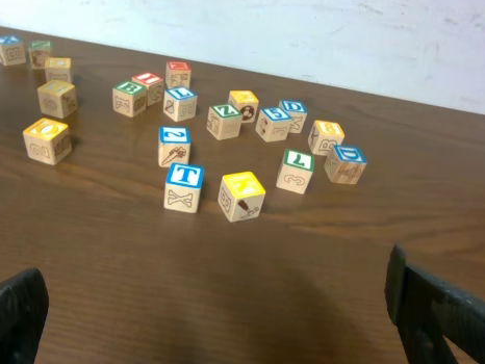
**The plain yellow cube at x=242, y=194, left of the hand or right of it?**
In this image, the plain yellow cube at x=242, y=194 sits on the gripper's right.

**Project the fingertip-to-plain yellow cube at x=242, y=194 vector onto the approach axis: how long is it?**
The axial distance from the jaws to the plain yellow cube at x=242, y=194 is 17.8cm.

